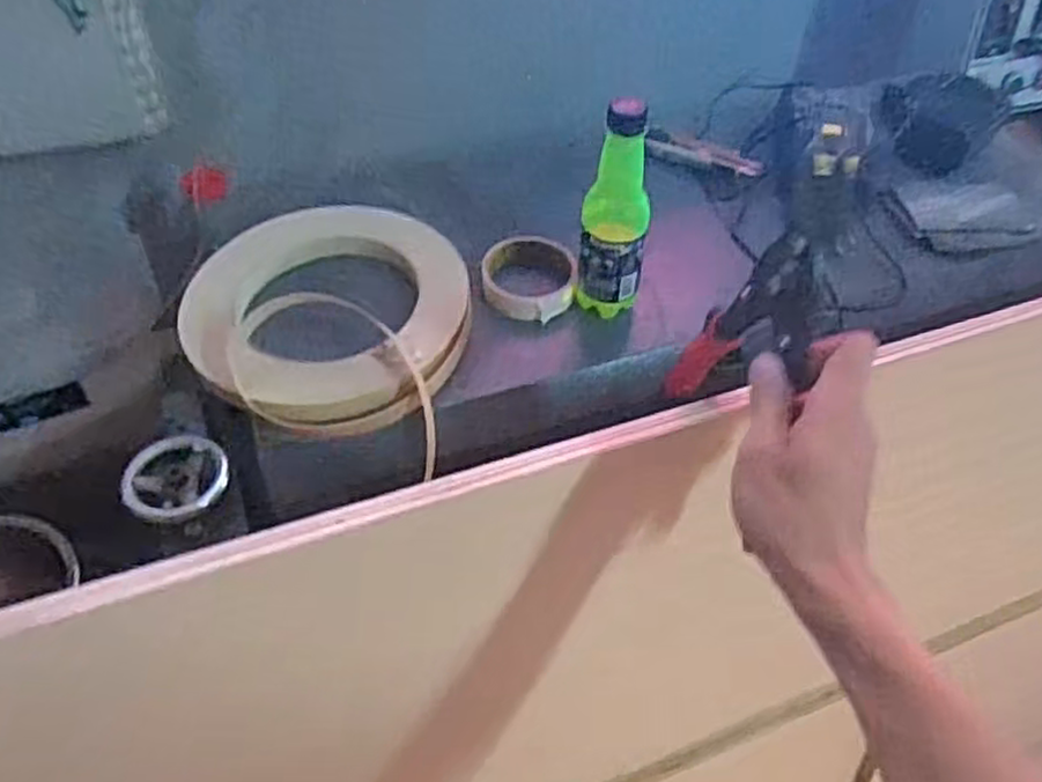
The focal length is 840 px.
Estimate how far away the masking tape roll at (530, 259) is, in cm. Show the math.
Edges: (480, 279), (576, 279)
Physical size ≈ 8.7 cm
Apparent size = 576 − 480 = 96 px
Depth = focal length × physical size / apparent size = 840 × 8.7 / 96 = 76.1 cm
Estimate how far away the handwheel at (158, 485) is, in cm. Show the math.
Edges: (120, 478), (229, 478)
Physical size ≈ 7.9 cm
Apparent size = 229 − 120 = 109 px
Depth = focal length × physical size / apparent size = 840 × 7.9 / 109 = 60.9 cm
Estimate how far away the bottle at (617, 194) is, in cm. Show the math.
Edges: (636, 97), (600, 316)
Physical size ≈ 18.5 cm
Apparent size = √((636 − 600)² + (316 − 97)²) = 222 px
Depth = focal length × physical size / apparent size = 840 × 18.5 / 222 = 70.0 cm
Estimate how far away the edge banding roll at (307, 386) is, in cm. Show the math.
Edges: (195, 271), (460, 360)
Physical size ≈ 23.2 cm
Apparent size = √((460 − 195)² + (360 − 271)²) = 280 px
Depth = focal length × physical size / apparent size = 840 × 23.2 / 280 = 69.6 cm
